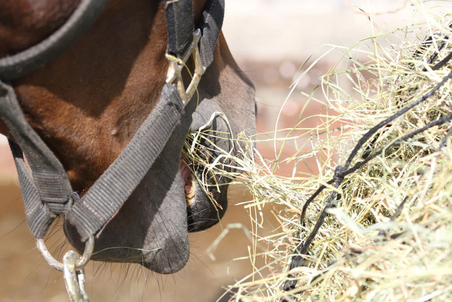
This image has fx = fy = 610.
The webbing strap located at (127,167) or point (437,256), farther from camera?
webbing strap located at (127,167)

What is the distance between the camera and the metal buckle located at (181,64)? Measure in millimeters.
543

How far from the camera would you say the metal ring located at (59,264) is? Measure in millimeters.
508

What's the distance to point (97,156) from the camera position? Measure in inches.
20

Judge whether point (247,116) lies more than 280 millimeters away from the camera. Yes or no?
Yes.

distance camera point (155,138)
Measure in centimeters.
53

